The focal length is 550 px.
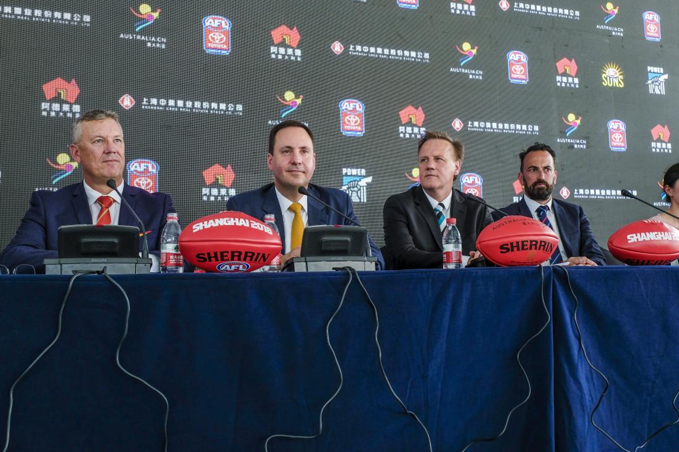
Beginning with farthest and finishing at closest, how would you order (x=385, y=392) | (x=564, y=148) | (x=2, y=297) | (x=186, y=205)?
(x=564, y=148) > (x=186, y=205) > (x=385, y=392) > (x=2, y=297)

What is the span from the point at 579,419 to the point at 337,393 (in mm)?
559

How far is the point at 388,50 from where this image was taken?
3095mm

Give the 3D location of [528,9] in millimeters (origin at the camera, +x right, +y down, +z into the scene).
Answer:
(1168, -1339, 3413)

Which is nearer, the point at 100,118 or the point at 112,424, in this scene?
the point at 112,424

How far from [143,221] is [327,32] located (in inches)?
60.9

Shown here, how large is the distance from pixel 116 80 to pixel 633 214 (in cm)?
306

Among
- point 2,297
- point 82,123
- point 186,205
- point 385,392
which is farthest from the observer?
point 186,205

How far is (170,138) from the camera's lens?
2.70 meters

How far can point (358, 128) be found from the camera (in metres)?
3.01

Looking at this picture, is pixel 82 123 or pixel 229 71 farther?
pixel 229 71

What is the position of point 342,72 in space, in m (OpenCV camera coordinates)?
(0.02, -0.83, 3.00)

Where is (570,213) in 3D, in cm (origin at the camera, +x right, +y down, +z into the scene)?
(111, -6, 264)

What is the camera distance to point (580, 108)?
3.40 m

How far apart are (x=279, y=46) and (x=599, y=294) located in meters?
2.17

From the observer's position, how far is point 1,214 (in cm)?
247

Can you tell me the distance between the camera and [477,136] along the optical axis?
126 inches

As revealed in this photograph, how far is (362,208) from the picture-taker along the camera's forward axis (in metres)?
2.99

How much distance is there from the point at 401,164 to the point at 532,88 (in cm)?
100

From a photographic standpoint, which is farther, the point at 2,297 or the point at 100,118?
the point at 100,118

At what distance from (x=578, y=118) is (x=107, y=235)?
3.06 metres

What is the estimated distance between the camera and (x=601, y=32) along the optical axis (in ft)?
11.5

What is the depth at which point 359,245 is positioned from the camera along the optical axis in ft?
4.14
